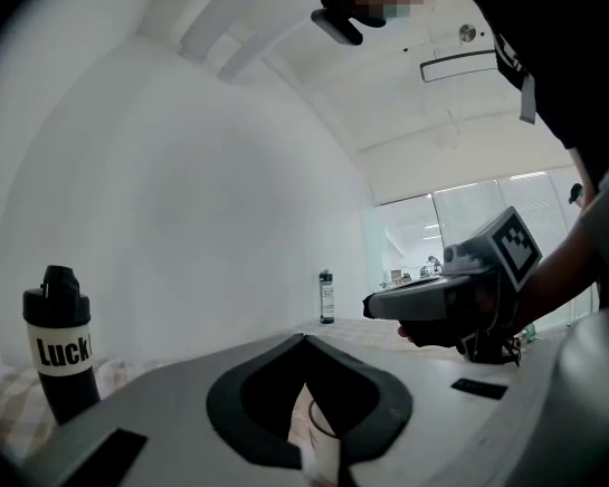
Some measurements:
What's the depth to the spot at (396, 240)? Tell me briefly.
Roughly 261.4 cm.
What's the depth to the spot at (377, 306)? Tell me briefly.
Roughly 15.3 cm.
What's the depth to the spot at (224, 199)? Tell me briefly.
Roughly 54.7 cm.
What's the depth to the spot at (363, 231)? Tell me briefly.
Roughly 175.5 cm.
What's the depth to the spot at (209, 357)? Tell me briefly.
Roughly 38.0 cm.
